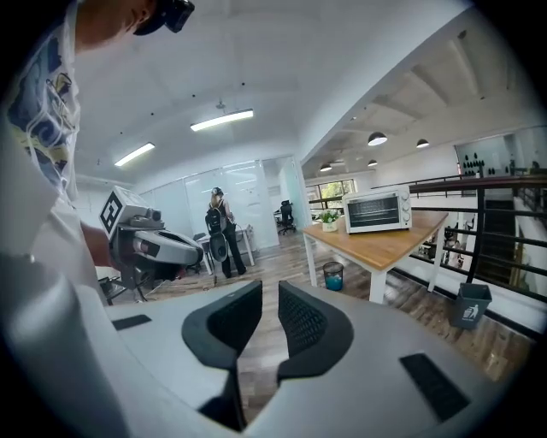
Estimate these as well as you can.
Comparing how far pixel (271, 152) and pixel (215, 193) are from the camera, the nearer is pixel (215, 193).
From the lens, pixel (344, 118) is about 1.58 m away.
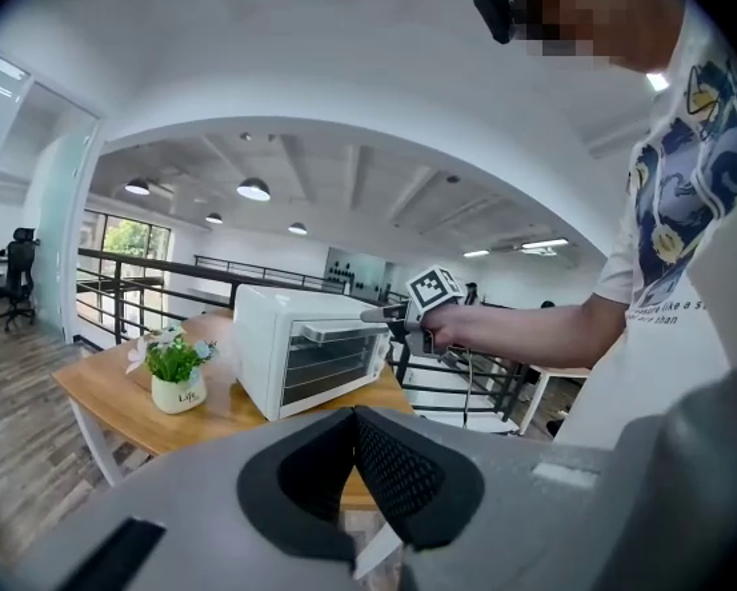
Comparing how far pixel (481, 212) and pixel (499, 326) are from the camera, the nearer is pixel (499, 326).
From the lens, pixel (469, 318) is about 0.32 m away.
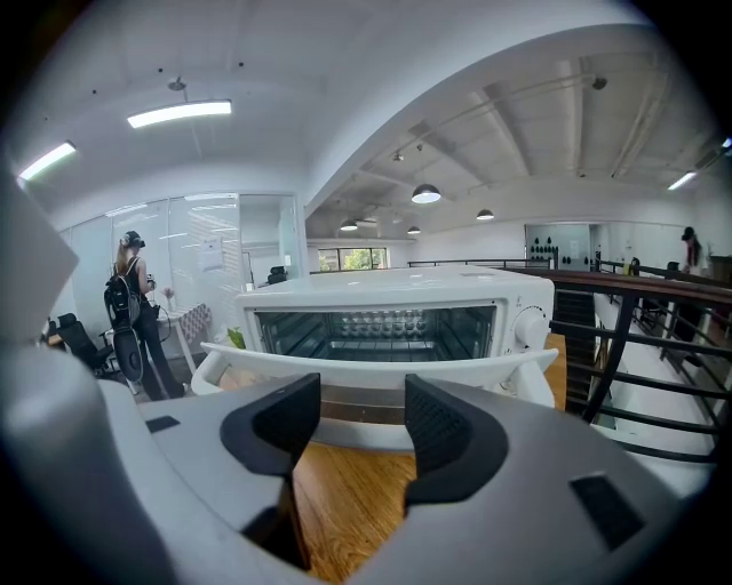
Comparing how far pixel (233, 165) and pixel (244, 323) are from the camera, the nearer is pixel (244, 323).
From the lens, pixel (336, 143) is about 1.74 m away.
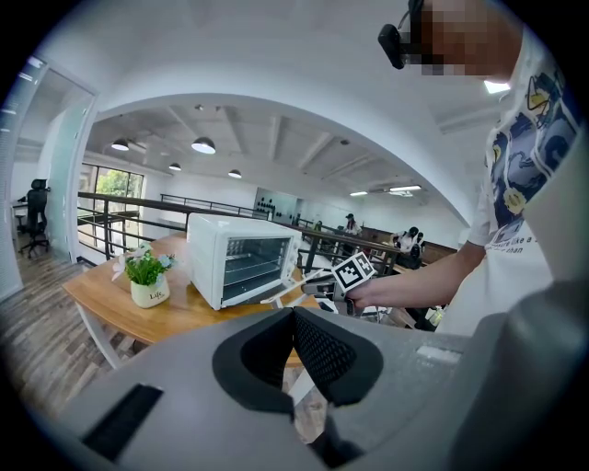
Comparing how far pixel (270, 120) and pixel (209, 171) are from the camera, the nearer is pixel (270, 120).
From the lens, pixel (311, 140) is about 3.75 m away.
